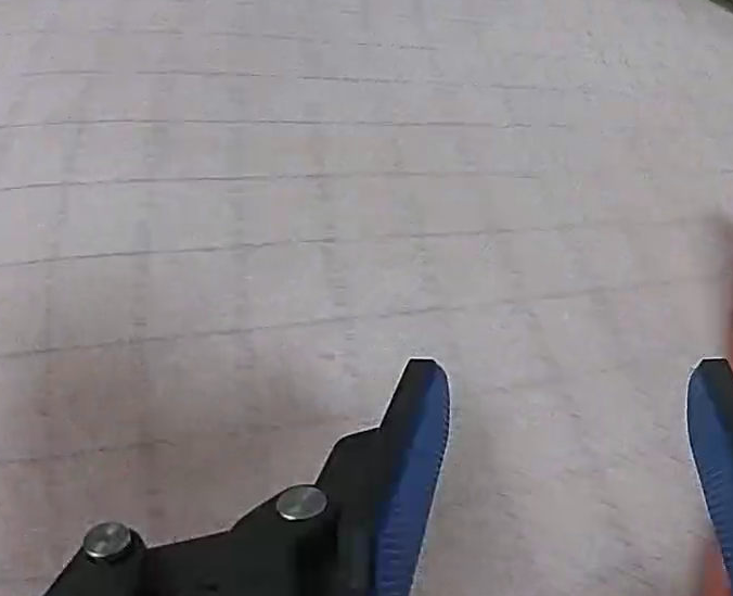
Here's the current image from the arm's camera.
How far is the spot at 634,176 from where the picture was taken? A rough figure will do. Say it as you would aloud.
Thirty-one centimetres
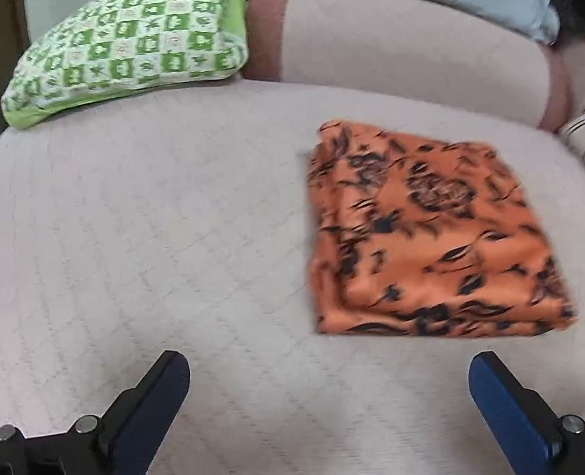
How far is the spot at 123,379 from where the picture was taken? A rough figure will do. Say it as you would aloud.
Twenty-one centimetres
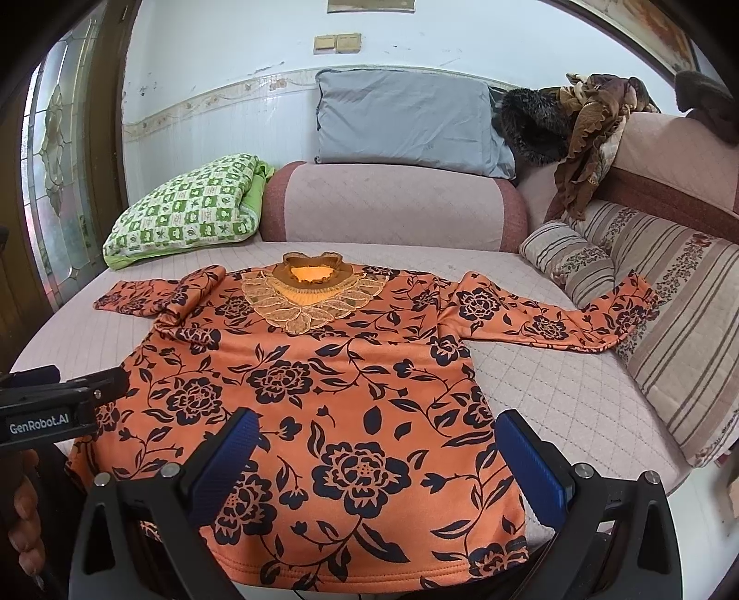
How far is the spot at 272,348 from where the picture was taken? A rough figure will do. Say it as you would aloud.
Thirty-three centimetres
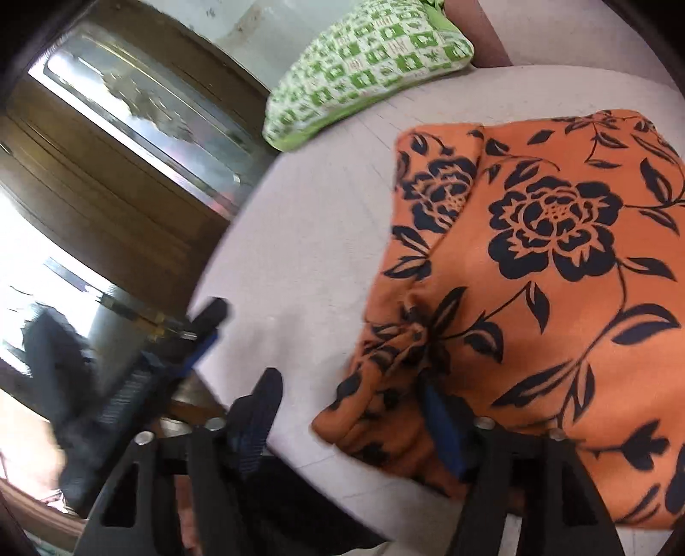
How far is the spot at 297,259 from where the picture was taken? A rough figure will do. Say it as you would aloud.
Thirty-two centimetres
